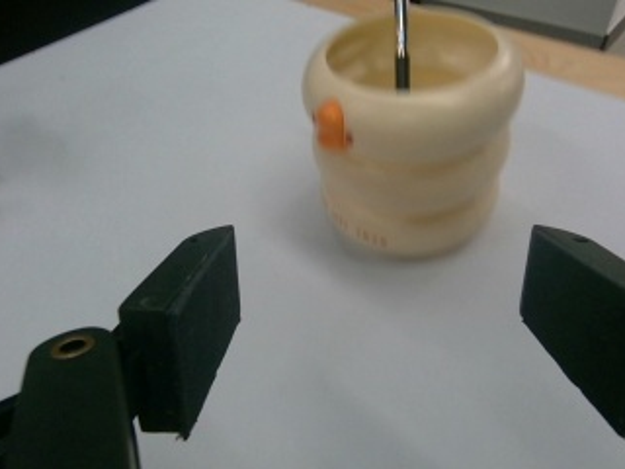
- What is the Euclidean distance between the cream cup located at 415,137 and point 399,86 in inches? Answer in a sentence.
- Measured in 3D, the distance from the cream cup located at 415,137 to point 399,86 is 2.4 in.
- Please tell me the depth of point 399,86 as seen from the camera. [inches] Answer in a sentence.
- The range from the camera to point 399,86 is 8.5 in.
- How far does the camera sit from the cream cup located at 415,137 in inches? Answer in a sentence.
- From the viewpoint of this photo, the cream cup located at 415,137 is 6.6 in away.
- Along the viewing direction, how far away is point 575,75 in inches? Answer in a sentence.
- Along the camera's viewing axis, point 575,75 is 13.9 in out.
- Give me the depth of point 395,196. [inches] Answer in a sentence.
- From where the picture was taken, point 395,196 is about 7.6 in away.
